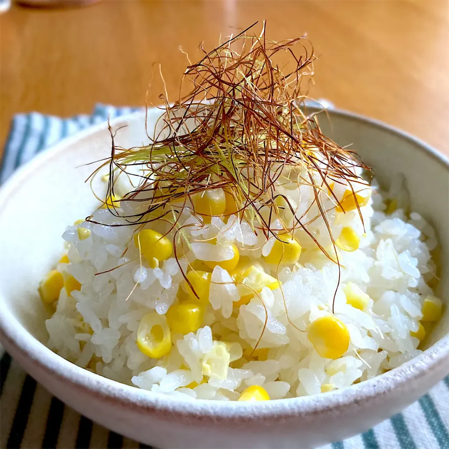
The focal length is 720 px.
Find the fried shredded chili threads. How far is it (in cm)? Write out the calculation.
Position in the image: (238, 139)
Edges: (90, 179), (315, 116)
Span in pixels = sqrt((315 - 90)^2 + (179 - 116)^2) = 234 px
True span ≈ 5.9 cm
Distance = focal length * true span / span in pixels = 720 * 5.9 / 234 = 18.2 cm
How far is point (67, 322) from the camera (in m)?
0.172
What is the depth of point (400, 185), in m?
0.206
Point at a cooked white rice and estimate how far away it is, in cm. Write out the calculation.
Position in the image: (242, 327)
Edges: (46, 321), (430, 290)
Span in pixels = sqrt((430 - 46)^2 + (321 - 290)^2) = 385 px
True span ≈ 8.8 cm
Distance = focal length * true span / span in pixels = 720 * 8.8 / 385 = 16.5 cm
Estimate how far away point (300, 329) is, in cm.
16.2
